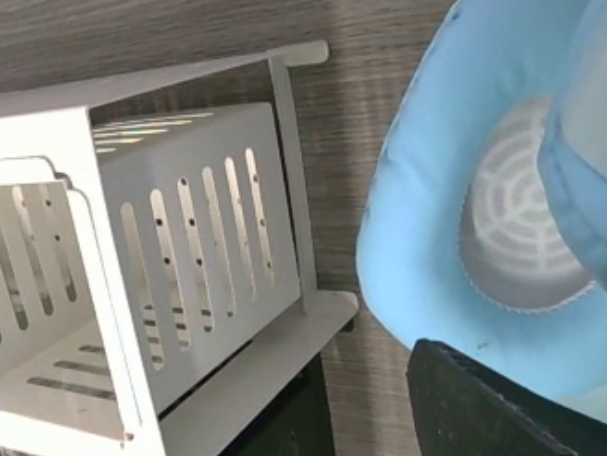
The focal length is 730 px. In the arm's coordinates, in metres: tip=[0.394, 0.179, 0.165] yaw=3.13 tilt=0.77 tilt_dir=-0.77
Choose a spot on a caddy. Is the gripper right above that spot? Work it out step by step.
Caddy: at (115, 245)
Going straight down, the gripper lands at: (352, 247)
Offset right in the image ≈ -0.038 m
Offset up in the image ≈ 0.009 m
Image right, in the arm's axes = (cos(yaw), sin(yaw)) = (cos(3.13), sin(3.13)) = (-1.000, 0.012)
Image up, in the arm's axes = (-sin(yaw), cos(yaw)) = (-0.012, -1.000)
Move = offset right × image right + offset up × image up = -0.038 × (-1.000, 0.012) + 0.009 × (-0.012, -1.000) = (0.038, -0.009) m
New position = tip + move = (0.394, 0.179) + (0.038, -0.009) = (0.432, 0.170) m
Length of the move = √(0.038² + (-0.009)²) = 0.039 m
Lined up (within 0.02 m)? 0.039 ≥ 0.02, so no
